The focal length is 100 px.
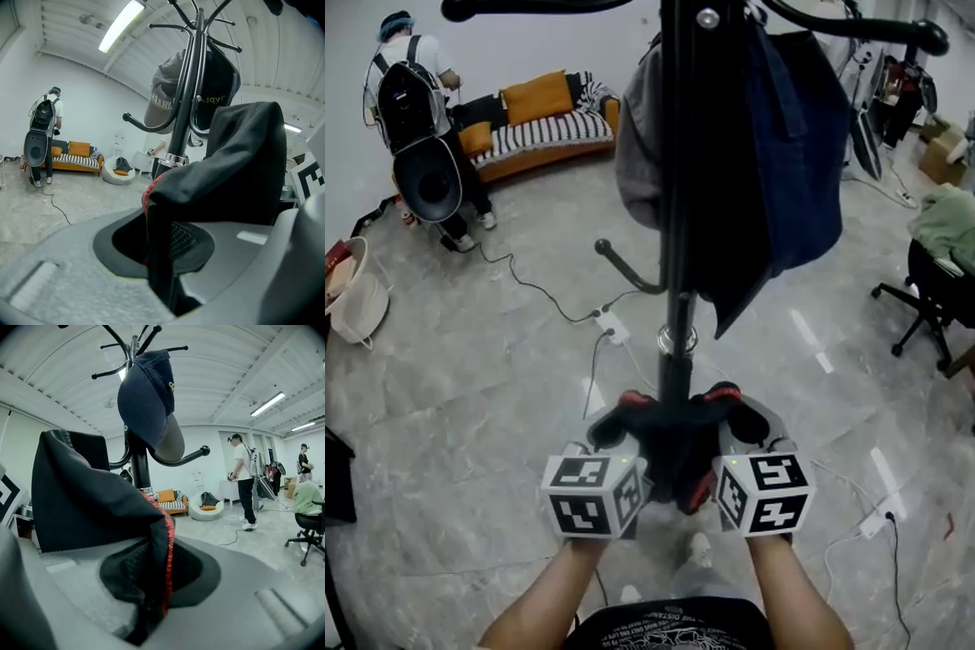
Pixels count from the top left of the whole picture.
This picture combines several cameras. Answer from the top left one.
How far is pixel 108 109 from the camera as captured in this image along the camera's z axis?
2192mm

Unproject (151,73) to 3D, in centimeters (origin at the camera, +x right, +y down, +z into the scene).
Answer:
(-20.3, -231.2, 194.9)

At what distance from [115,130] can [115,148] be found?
1.728 ft

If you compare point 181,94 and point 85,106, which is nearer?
point 181,94

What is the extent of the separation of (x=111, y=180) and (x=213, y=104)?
2236mm

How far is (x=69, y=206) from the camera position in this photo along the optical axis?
851mm

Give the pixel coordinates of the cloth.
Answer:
(226, 165)

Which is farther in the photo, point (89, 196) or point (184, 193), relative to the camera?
point (89, 196)

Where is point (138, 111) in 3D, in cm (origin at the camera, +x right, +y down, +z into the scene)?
(-78.3, -171.4, 288.7)

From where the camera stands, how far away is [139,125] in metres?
0.197

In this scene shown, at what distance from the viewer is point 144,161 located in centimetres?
317.3

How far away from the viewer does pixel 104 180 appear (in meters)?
1.994

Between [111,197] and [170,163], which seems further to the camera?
[111,197]

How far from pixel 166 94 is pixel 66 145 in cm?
269.1

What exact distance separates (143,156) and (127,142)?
0.708 m

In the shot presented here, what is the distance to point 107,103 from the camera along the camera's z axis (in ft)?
7.013

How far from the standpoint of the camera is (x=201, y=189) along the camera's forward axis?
0.270 ft

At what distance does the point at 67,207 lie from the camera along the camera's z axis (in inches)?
32.12
